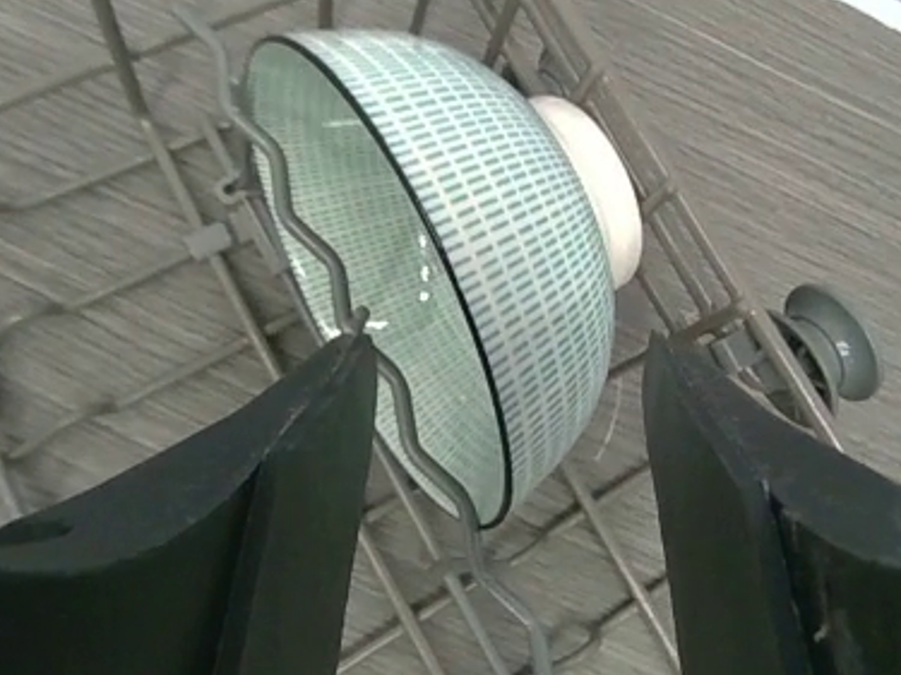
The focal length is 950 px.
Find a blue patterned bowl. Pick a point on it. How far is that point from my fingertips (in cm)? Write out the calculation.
Where the fingertips would meet: pixel (506, 357), depth: about 14.9 cm
Blue patterned bowl: pixel (455, 207), depth: about 15.5 cm
Ahead = object depth - fingertip depth = 15.5 - 14.9 = 0.6 cm
Right of the fingertips: about -0.9 cm
Down from the fingertips: about -2.4 cm
Distance = sqrt(ahead^2 + right^2 + down^2) = sqrt(0.6^2 + (-0.9)^2 + (-2.4)^2) = 2.6 cm
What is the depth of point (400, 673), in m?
0.243
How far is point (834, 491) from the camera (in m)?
0.084
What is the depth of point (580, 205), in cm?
17.7
